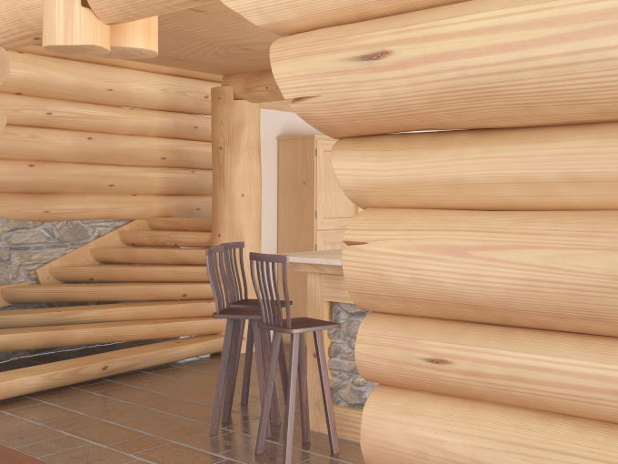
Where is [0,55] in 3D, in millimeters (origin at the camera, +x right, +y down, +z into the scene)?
(-2239, -1283, 5812)

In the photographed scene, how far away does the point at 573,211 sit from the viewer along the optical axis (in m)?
2.96

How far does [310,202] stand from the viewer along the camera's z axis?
9.15 meters

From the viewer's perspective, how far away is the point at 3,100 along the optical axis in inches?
321

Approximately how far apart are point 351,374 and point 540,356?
2922 millimetres

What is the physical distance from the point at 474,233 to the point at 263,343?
315 cm

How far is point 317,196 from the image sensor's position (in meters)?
9.12

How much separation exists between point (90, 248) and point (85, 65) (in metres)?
2.05

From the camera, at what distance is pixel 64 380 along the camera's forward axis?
706cm

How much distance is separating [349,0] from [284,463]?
295 centimetres

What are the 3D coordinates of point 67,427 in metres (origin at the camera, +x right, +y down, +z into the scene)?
(-1.76, 1.42, 5.97)

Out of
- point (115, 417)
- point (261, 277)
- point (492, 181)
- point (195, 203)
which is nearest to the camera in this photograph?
point (492, 181)

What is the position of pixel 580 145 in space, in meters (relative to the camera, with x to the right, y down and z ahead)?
(0.98, -0.32, 2.91)

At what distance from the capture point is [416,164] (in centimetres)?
334

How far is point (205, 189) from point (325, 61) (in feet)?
22.7

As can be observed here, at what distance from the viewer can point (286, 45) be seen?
12.1 ft

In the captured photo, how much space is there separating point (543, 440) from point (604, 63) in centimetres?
135

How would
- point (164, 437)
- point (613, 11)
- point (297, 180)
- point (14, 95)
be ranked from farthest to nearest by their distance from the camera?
point (297, 180) > point (14, 95) > point (164, 437) > point (613, 11)

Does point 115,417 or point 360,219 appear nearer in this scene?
point 360,219

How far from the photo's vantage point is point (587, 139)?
2.90 meters

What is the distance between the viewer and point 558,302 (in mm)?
2855

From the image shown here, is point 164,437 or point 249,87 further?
point 249,87

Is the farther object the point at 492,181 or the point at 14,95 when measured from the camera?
the point at 14,95
